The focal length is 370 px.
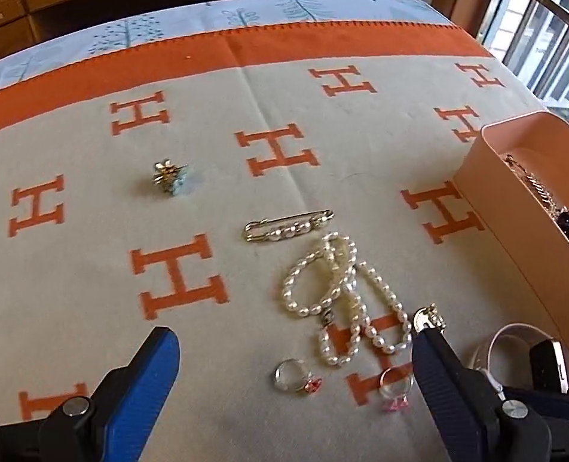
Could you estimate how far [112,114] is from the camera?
0.860 ft

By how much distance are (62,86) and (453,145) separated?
35.4 centimetres

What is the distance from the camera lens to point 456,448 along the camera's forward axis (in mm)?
72

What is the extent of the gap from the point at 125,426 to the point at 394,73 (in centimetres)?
34.5

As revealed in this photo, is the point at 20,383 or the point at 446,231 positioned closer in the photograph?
the point at 20,383

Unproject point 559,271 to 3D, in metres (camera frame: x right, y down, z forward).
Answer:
(0.167, 0.024, 0.177)

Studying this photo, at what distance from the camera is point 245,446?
0.149m

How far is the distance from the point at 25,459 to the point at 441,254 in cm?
22.4

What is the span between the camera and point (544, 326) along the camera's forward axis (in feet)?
0.617

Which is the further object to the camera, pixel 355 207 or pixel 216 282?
pixel 355 207

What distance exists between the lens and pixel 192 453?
0.475 ft

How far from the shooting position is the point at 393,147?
0.259 meters

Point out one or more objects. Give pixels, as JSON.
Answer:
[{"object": "red-stone ring", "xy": [297, 378]}, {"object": "pink-stone ring", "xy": [394, 388]}]

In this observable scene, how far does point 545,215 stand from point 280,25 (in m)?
0.315

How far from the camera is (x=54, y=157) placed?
0.774 ft

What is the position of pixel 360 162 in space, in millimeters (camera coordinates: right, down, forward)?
(52, -47, 247)

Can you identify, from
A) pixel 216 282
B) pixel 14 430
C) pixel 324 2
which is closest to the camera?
pixel 14 430

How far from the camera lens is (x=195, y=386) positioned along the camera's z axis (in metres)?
0.163
